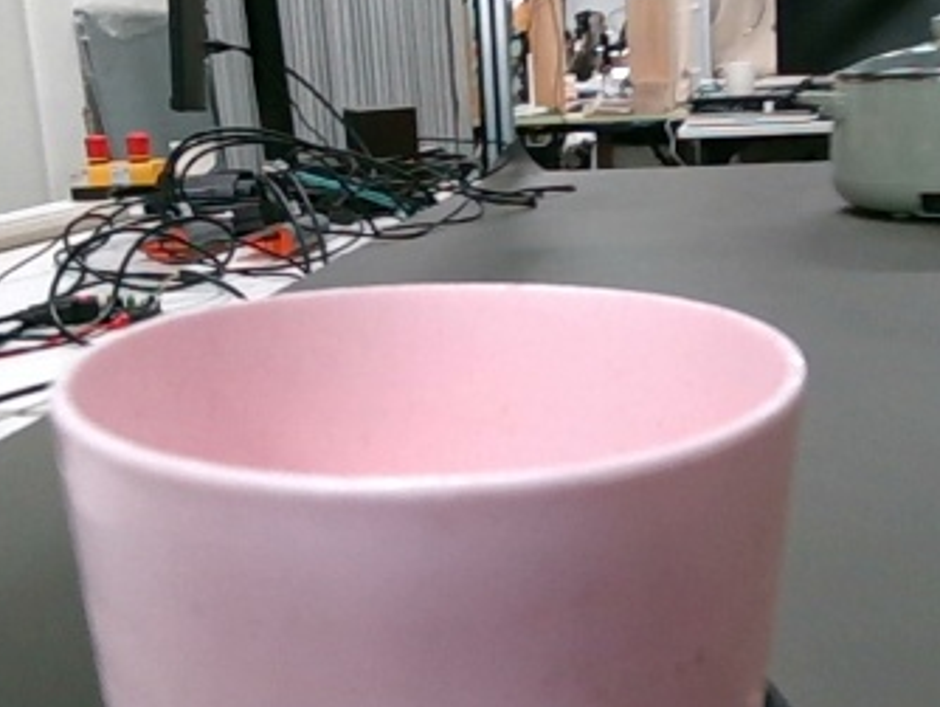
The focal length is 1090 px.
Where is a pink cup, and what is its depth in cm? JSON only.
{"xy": [432, 550], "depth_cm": 7.2}
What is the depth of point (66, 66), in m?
2.455
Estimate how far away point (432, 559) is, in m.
0.073
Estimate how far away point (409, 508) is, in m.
0.071
